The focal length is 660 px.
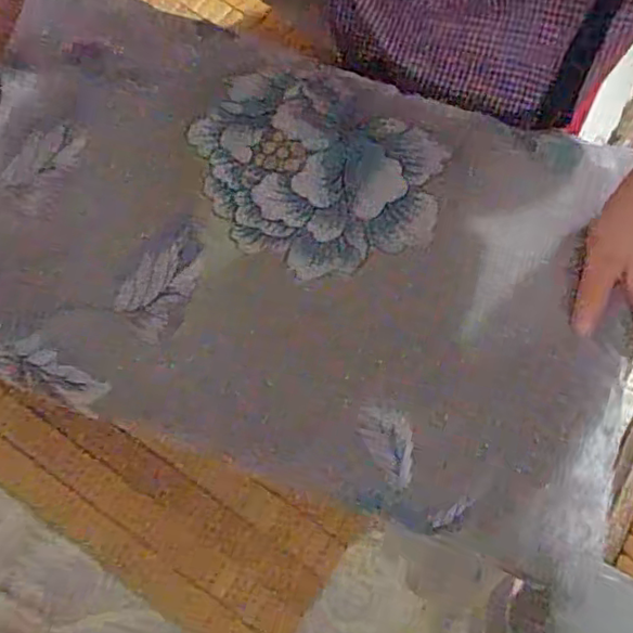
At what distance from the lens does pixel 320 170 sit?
475 millimetres

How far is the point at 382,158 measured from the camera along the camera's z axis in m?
0.476

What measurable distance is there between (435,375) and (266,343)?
0.394ft

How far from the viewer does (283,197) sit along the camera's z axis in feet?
1.541

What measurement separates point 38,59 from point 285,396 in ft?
1.056

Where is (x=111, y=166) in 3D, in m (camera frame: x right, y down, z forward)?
(-0.157, -0.117, 0.495)

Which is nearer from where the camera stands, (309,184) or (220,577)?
(309,184)

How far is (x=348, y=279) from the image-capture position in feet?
1.509

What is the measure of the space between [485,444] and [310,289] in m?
0.161

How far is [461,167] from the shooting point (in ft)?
1.599

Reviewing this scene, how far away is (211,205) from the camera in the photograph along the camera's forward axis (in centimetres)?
47.6

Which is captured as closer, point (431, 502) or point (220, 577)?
point (431, 502)

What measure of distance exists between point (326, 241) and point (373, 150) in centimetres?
7.9

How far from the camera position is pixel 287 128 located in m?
0.481

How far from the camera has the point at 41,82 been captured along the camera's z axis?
49.6 cm

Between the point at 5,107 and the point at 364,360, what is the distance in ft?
1.108

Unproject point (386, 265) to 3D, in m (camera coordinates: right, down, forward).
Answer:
(0.049, -0.038, 0.458)

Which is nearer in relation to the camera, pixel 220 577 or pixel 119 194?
pixel 119 194

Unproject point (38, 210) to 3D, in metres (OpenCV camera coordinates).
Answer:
(-0.209, -0.082, 0.490)

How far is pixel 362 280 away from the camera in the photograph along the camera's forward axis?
459 mm

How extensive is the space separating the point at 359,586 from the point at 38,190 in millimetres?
425
